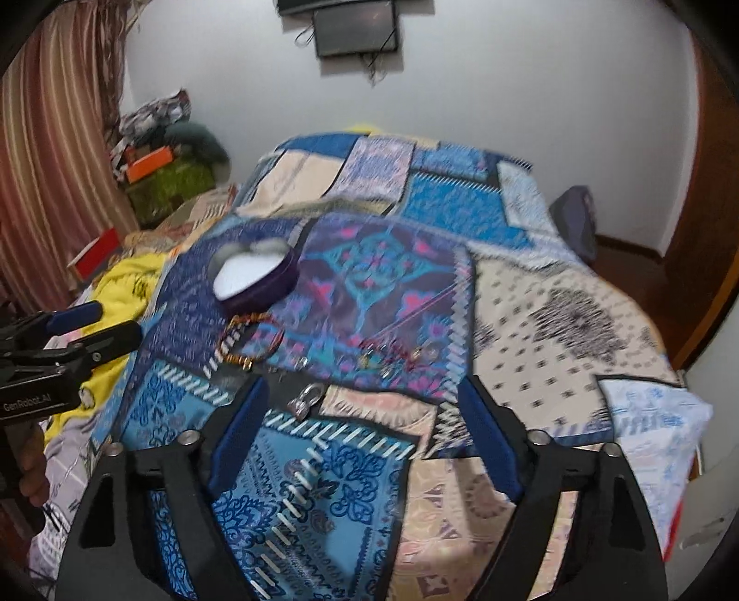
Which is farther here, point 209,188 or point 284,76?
point 209,188

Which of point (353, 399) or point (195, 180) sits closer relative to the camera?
point (353, 399)

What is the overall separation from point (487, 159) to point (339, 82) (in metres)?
0.980

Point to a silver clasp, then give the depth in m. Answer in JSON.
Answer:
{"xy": [304, 401], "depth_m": 0.207}

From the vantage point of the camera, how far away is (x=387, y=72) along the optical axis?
1032 mm

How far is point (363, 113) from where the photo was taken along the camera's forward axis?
1.213 m

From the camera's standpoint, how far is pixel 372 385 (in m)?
0.217

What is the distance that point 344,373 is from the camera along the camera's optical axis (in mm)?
227

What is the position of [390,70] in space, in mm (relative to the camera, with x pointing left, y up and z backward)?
(-143, 1128, -1024)

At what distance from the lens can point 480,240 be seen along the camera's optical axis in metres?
0.432

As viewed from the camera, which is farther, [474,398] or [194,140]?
[194,140]

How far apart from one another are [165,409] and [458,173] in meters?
0.714

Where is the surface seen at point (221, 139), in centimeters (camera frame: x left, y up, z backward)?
(87.4, 104.4, -141.5)

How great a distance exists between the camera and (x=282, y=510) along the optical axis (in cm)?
13.4

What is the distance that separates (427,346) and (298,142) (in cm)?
73.2

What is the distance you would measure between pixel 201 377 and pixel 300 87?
1.538 metres

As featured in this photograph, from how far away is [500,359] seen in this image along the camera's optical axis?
8.45 inches

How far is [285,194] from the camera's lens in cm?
60.1
